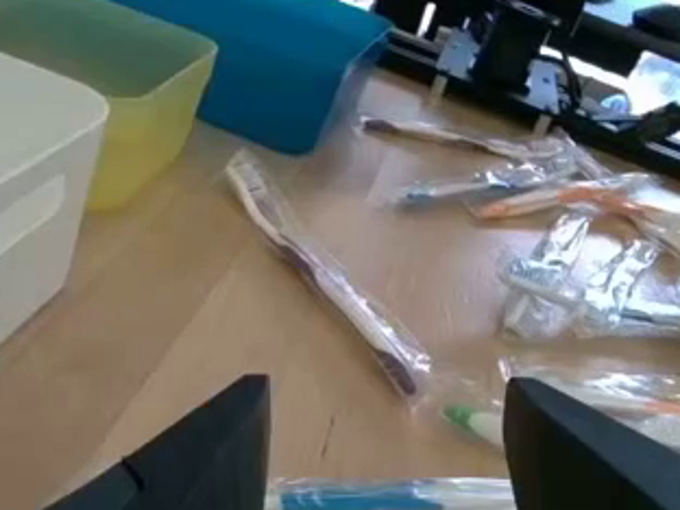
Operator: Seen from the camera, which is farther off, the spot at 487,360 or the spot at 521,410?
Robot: spot at 487,360
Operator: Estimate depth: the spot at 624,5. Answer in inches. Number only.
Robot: 41.9
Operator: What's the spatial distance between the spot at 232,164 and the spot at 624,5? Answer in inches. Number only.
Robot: 34.0
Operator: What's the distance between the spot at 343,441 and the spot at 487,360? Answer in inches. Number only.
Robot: 4.2
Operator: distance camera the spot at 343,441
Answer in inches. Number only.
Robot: 11.0
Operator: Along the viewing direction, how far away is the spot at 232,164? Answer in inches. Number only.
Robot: 16.5
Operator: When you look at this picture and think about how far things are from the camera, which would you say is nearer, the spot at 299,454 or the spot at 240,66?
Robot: spot at 299,454
